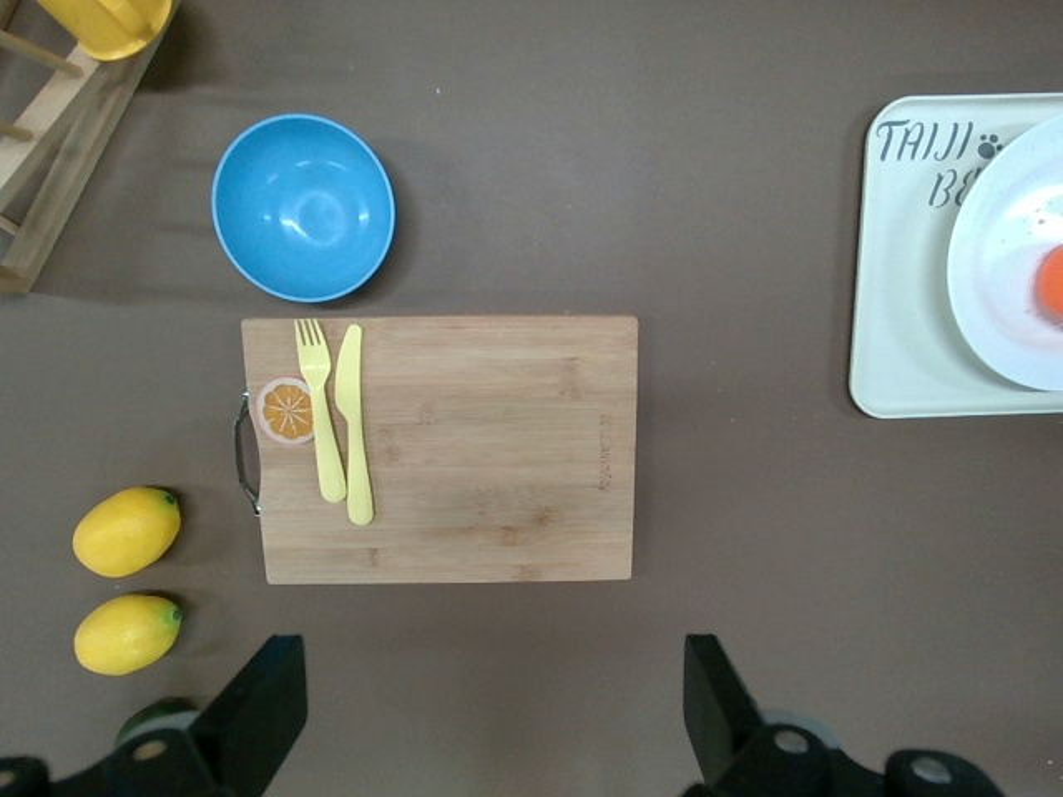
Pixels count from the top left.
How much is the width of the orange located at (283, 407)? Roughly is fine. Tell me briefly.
Something like 5 cm.
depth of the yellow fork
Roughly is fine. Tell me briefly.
Roughly 53 cm.
